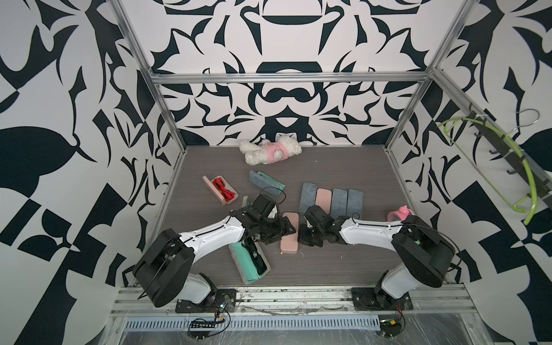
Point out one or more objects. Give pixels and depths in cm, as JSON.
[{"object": "empty grey teal case", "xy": [268, 183], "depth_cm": 97.4}, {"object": "white pink plush toy", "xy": [266, 151], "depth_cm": 107.8}, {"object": "pink case red glasses", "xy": [226, 194], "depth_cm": 101.7}]
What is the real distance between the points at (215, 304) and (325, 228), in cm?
45.0
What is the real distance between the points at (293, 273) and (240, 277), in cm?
19.6
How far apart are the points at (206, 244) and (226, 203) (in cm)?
48.9
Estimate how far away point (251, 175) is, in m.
1.008
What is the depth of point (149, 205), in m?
0.961
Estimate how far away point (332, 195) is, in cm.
99.4
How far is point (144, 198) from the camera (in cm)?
93.7
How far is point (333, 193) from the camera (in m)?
1.002
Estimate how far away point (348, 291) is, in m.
0.778
